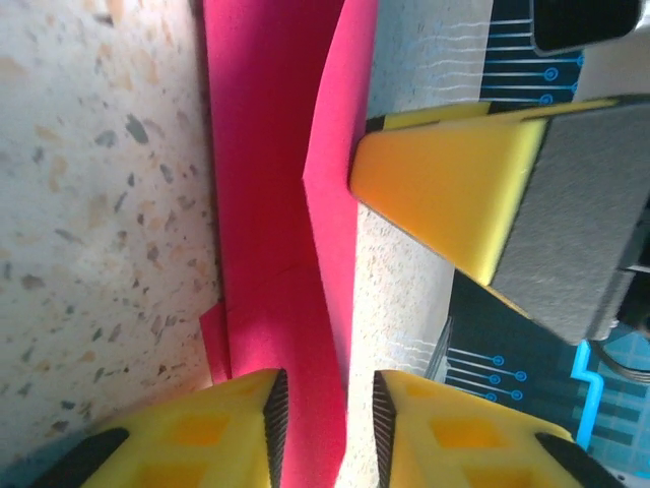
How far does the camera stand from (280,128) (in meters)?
0.081

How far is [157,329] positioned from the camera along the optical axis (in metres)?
0.076

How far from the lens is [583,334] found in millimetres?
94

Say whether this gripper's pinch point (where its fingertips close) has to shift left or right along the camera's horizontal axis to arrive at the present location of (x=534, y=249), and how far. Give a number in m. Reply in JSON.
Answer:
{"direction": "right", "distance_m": 0.043}

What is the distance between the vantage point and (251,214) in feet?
0.278

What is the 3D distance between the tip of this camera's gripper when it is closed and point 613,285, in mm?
75

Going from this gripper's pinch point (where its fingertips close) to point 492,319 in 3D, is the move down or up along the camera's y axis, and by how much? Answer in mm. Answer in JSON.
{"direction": "down", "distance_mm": 97}

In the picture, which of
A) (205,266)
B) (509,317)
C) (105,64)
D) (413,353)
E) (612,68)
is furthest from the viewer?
(509,317)

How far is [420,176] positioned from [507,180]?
0.018 meters

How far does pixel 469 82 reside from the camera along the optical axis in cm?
44.2

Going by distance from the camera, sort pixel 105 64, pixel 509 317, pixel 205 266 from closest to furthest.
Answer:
1. pixel 105 64
2. pixel 205 266
3. pixel 509 317

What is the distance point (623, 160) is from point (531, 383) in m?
0.705

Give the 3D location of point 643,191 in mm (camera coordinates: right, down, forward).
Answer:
(69, -11, 85)

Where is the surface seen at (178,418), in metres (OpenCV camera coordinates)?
(-0.025, 0.030, 0.067)

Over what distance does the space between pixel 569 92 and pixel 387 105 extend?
538 mm

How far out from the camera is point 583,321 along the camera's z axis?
0.093 meters

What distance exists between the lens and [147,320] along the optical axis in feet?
0.242

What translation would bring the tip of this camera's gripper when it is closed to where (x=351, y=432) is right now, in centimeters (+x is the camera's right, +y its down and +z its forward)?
(1.4, 7.1, 12.6)

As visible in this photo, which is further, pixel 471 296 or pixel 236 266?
pixel 471 296

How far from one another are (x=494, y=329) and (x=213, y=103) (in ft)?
2.303

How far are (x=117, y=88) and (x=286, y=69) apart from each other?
32 mm

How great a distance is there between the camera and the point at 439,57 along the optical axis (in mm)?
273

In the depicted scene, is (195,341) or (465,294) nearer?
(195,341)

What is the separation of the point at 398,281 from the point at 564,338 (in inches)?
6.68

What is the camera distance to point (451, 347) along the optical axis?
0.712 meters

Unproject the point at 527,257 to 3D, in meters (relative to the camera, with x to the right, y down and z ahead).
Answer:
(0.043, 0.003, 0.084)
